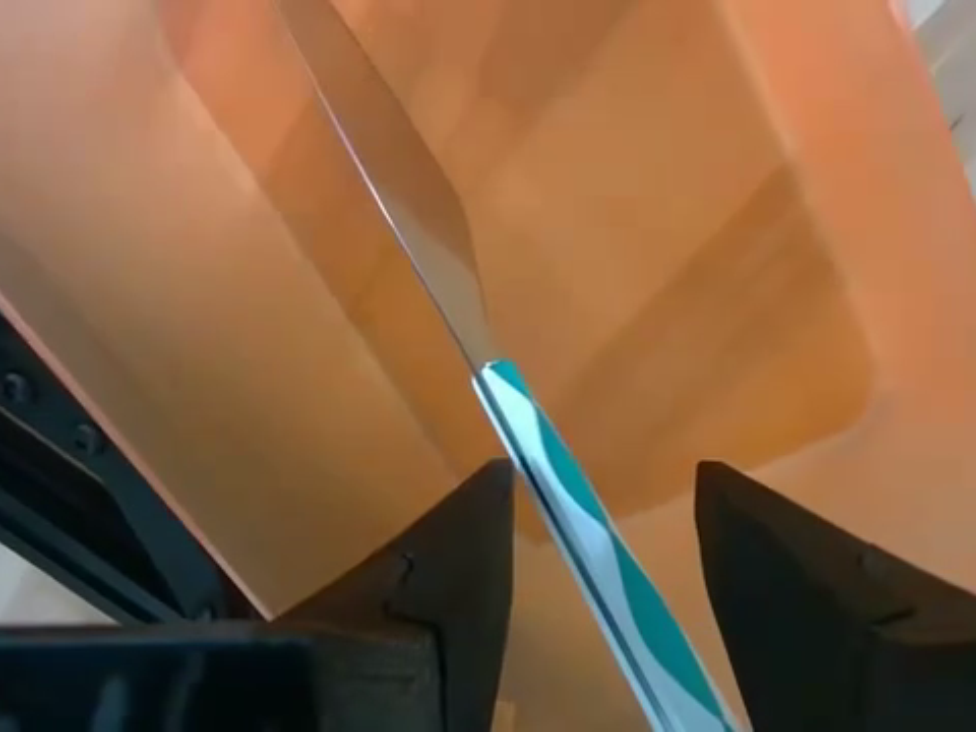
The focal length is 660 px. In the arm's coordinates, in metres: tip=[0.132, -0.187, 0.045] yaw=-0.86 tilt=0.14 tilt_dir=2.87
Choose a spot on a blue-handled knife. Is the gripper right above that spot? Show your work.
Blue-handled knife: at (572, 511)
Spot straight below the gripper: (607, 487)
Offset right in the image ≈ -0.006 m
Offset up in the image ≈ -0.002 m
Image right, in the arm's axes = (cos(yaw), sin(yaw)) = (cos(-0.86), sin(-0.86)) = (0.652, -0.758)
Image up, in the arm's axes = (-sin(yaw), cos(yaw)) = (0.758, 0.652)
Move = offset right · image right + offset up · image up = -0.006 · (0.652, -0.758) + (-0.002) · (0.758, 0.652) = (-0.005, 0.003) m
Target = tip + move = (0.132, -0.187) + (-0.005, 0.003) = (0.127, -0.184) m
Distance to move = √((-0.005)² + 0.003²) = 0.006 m
Lined up (within 0.02 m)? 0.006 < 0.02, so yes
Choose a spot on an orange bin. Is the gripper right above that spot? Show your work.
Orange bin: at (704, 245)
Spot straight below the gripper: (607, 487)
Offset right in the image ≈ 0.018 m
Offset up in the image ≈ 0.028 m
Image right, in the arm's axes = (cos(yaw), sin(yaw)) = (cos(-0.86), sin(-0.86)) = (0.652, -0.758)
Image up, in the arm's axes = (-sin(yaw), cos(yaw)) = (0.758, 0.652)
Move = offset right · image right + offset up · image up = 0.018 · (0.652, -0.758) + 0.028 · (0.758, 0.652) = (0.033, 0.005) m
Target = tip + move = (0.132, -0.187) + (0.033, 0.005) = (0.165, -0.182) m
Distance to move = √(0.033² + 0.005²) = 0.033 m
Lined up (within 0.02 m)? 0.033 ≥ 0.02, so no
